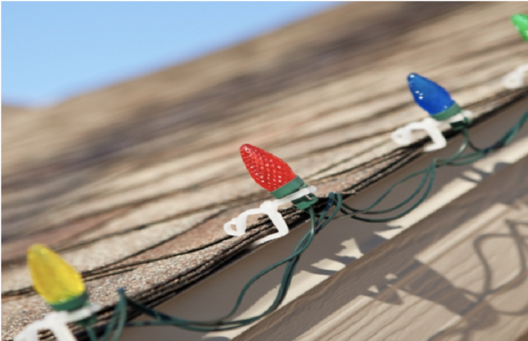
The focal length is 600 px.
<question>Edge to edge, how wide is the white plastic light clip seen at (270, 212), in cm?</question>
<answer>3</answer>
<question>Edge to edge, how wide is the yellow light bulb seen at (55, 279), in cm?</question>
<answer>3</answer>
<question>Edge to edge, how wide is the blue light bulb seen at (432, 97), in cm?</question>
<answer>3</answer>
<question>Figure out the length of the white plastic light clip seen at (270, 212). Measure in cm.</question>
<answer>8</answer>
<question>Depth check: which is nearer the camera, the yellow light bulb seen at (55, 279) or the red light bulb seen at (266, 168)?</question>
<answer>yellow light bulb</answer>
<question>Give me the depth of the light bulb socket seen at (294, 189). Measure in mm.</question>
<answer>478</answer>
